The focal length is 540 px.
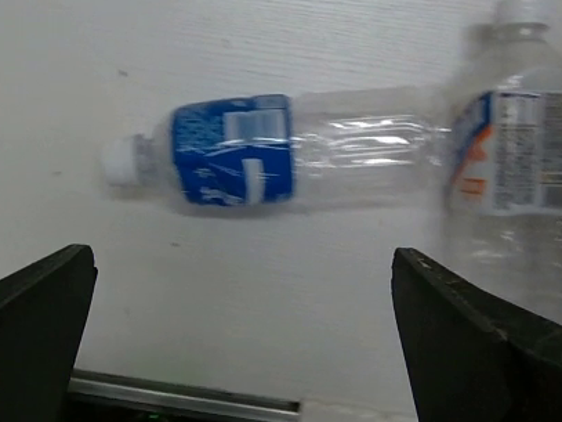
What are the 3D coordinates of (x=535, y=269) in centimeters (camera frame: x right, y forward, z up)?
(17.5, 38.1, -4.0)

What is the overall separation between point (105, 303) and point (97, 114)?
0.130m

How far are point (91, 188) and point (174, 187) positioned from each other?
2.23 inches

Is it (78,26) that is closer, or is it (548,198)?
(548,198)

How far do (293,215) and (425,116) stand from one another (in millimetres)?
111

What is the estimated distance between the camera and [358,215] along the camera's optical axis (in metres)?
0.373

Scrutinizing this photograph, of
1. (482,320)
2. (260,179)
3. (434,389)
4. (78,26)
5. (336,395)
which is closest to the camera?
(482,320)

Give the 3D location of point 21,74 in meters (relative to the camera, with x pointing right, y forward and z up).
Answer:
(-0.175, 0.356, 0.092)

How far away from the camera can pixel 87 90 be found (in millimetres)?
358

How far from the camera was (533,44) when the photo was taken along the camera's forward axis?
320mm

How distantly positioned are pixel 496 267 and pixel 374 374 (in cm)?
11.2

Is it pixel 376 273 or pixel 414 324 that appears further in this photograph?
pixel 376 273

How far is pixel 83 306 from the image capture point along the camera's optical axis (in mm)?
142

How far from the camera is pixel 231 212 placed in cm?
37.0

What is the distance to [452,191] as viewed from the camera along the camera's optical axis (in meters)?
0.354

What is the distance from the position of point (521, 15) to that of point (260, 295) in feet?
0.785

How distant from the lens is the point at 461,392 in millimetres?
100

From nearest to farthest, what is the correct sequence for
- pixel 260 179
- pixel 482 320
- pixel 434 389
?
pixel 482 320, pixel 434 389, pixel 260 179

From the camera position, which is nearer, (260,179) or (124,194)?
(260,179)

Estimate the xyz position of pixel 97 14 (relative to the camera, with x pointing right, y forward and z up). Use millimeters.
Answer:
(-123, 354, 131)

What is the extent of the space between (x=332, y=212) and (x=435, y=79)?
0.113 meters

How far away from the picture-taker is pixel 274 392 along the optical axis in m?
0.383

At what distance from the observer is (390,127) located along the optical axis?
0.368 m
